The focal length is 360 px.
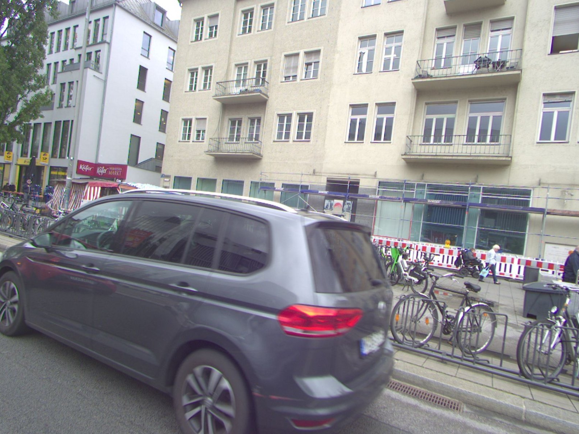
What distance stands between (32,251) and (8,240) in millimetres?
1768

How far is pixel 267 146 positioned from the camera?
24.5m

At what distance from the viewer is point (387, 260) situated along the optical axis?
19.8 m

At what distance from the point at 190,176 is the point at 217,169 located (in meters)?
2.73

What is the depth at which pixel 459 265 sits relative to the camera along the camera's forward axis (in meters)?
15.5

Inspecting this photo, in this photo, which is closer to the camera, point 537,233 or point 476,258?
point 476,258

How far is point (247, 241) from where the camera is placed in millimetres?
2398

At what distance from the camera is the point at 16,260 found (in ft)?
24.4

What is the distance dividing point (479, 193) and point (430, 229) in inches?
115

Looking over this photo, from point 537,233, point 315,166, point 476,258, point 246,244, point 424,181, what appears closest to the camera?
point 246,244

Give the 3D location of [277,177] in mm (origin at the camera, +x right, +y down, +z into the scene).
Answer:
(-835, -2511, 23914)

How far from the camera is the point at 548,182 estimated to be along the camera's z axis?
1617 cm

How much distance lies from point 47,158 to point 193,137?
1763 cm

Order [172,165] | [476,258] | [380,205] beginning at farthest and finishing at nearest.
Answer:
[172,165], [380,205], [476,258]

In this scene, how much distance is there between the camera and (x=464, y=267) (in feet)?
50.5

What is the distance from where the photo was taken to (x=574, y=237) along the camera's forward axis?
14729mm

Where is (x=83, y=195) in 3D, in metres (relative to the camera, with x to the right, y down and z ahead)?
(-10.53, -1.05, 18.46)

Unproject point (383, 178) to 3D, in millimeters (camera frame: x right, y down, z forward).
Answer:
(5212, -2056, 19811)

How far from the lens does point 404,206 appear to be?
20156mm

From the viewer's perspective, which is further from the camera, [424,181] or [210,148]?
[210,148]

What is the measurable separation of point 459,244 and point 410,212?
3338mm

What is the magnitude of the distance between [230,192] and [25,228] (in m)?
15.9

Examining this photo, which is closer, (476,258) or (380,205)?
(476,258)
